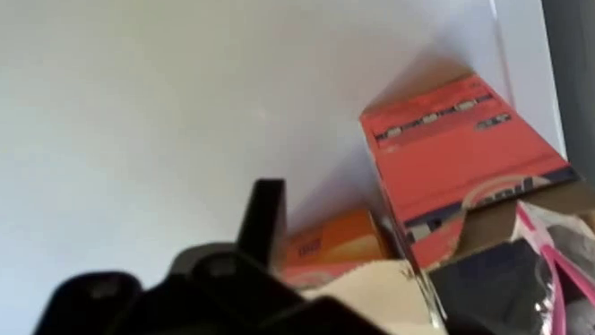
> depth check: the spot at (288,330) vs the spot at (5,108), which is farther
the spot at (5,108)
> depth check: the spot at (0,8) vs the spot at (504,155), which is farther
the spot at (0,8)
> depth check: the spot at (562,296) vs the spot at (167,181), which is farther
the spot at (167,181)
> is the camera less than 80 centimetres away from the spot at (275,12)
yes
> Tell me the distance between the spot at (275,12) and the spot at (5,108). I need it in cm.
20.9 centimetres
